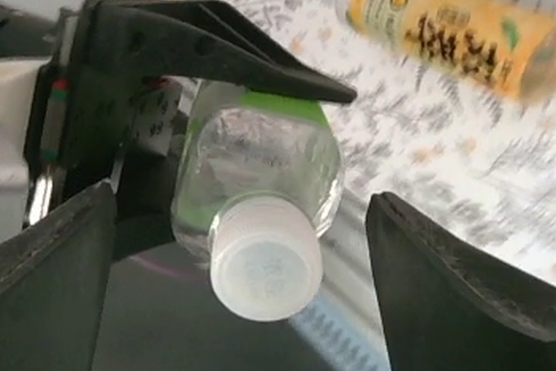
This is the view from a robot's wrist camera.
- Determine the bigger item in real life: the white cap @ column 266, row 251 or the yellow label @ column 482, row 37.
A. the yellow label B. the white cap
- A
- Moving the white cap @ column 266, row 251 so it sits at the yellow label @ column 482, row 37: farther from the camera, or closer to the camera?
A. closer B. farther
- B
- If the white cap @ column 266, row 251 were picked up and set down at the yellow label @ column 482, row 37, which way would it have moved across the image: left or right?
A. left B. right
- B
- In screen terms, is the yellow label @ column 482, row 37 up or down from the white cap @ column 266, row 251?
A. down B. up
- B
